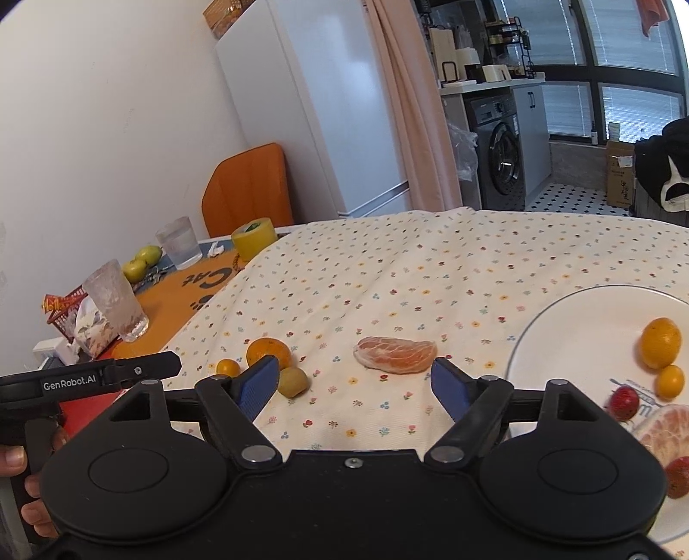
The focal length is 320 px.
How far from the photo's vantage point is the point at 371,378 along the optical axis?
0.263 meters

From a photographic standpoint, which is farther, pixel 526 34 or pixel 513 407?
pixel 526 34

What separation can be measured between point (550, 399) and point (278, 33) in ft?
3.619

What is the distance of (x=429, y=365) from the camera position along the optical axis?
254 mm

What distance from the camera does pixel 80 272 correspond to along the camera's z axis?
0.916 meters

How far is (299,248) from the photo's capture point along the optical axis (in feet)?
1.714

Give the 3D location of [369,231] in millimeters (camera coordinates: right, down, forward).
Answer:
(23, -87, 516)

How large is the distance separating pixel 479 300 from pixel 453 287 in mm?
34

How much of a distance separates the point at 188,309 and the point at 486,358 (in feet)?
1.462

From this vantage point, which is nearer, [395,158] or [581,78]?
[395,158]

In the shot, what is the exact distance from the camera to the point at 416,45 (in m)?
0.959

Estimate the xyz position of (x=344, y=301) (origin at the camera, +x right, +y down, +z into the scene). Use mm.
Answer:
(-13, 19, 368)

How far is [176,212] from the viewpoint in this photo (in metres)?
1.167

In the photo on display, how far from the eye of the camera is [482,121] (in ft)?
4.607

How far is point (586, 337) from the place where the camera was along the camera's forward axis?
20.1 cm

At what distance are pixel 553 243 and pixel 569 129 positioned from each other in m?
2.518

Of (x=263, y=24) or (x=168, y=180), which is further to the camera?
(x=168, y=180)

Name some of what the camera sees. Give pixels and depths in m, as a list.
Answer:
- round white ceramic plate [573,319]: 0.207 m
